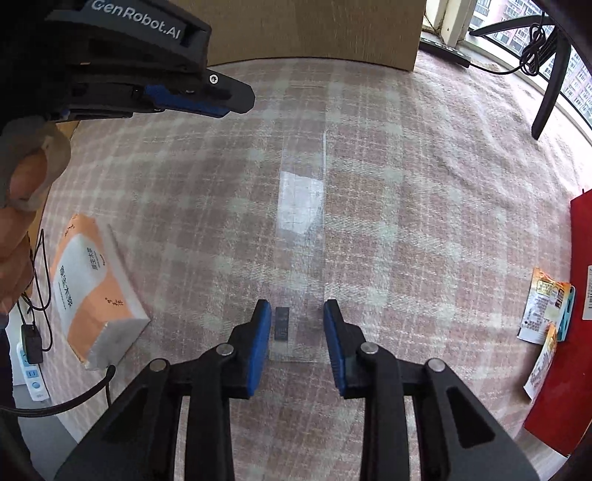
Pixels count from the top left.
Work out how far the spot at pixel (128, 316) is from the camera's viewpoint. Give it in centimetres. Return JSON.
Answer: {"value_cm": 11.4}
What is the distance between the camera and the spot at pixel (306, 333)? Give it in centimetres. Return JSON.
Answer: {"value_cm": 12.9}
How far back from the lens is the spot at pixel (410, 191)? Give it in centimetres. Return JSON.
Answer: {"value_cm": 13.5}
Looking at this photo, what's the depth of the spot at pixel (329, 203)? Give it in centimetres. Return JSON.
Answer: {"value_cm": 14.1}
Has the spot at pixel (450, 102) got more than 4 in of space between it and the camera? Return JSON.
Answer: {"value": true}
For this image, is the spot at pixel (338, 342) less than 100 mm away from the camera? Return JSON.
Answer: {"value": true}
